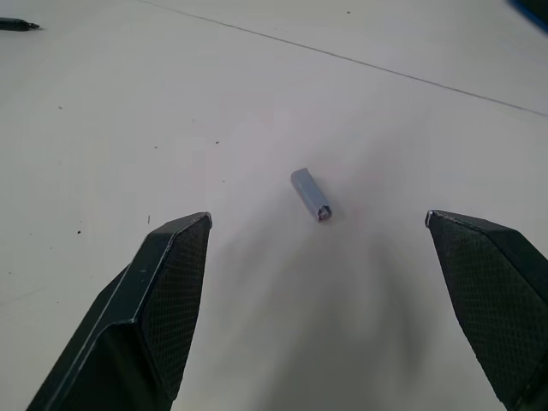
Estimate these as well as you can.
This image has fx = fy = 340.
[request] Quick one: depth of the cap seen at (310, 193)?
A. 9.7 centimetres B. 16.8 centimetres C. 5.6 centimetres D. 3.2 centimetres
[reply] B.
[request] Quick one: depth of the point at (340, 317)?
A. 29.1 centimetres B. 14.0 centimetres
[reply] B.
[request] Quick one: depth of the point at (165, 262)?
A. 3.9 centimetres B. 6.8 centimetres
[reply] B.
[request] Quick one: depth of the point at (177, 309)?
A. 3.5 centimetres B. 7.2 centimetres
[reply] B.
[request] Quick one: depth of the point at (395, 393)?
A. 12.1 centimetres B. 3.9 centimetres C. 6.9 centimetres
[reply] A.
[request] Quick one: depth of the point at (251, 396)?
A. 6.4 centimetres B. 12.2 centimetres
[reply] B.
